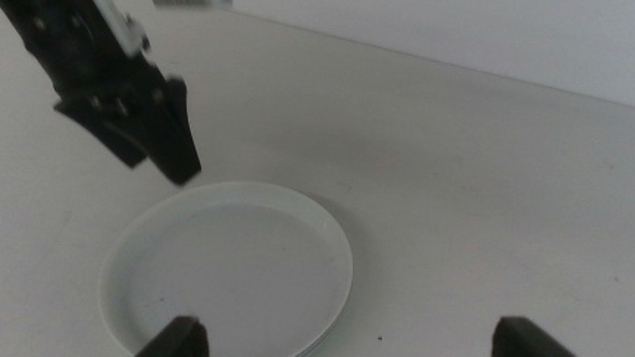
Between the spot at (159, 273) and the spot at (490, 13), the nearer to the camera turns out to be the spot at (159, 273).
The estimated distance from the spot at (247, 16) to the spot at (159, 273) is 383 mm.
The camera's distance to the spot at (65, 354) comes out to 470 mm.
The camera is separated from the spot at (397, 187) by 575 mm.
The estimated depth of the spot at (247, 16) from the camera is 787 mm.
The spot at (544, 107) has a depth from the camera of 650 mm.
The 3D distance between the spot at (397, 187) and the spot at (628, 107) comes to 251 mm.
